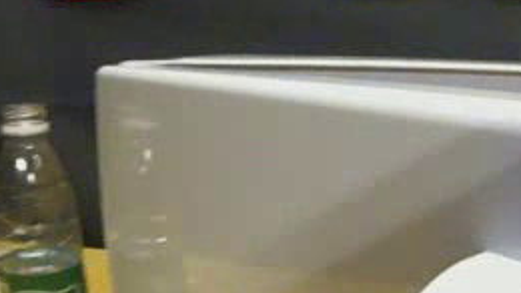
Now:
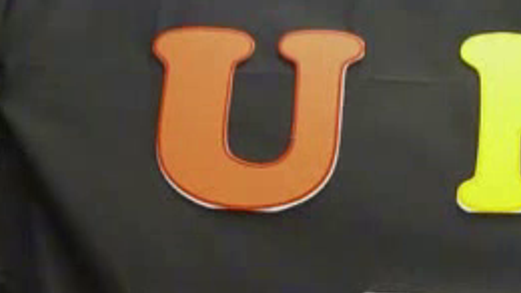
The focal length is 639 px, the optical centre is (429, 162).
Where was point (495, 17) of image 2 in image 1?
out of view
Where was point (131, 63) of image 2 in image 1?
out of view
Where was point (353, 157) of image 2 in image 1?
out of view
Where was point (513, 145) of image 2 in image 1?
out of view
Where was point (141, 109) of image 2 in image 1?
out of view
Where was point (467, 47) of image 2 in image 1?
out of view
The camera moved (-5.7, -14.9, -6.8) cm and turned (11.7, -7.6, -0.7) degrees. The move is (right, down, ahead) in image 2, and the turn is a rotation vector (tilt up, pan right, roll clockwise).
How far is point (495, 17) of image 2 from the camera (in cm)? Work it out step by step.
Match in image 1: out of view, so can't triangulate
Estimated depth ~ 89.6 cm
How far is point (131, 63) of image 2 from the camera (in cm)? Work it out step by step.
Match in image 1: out of view, so can't triangulate
Estimated depth ~ 83.0 cm
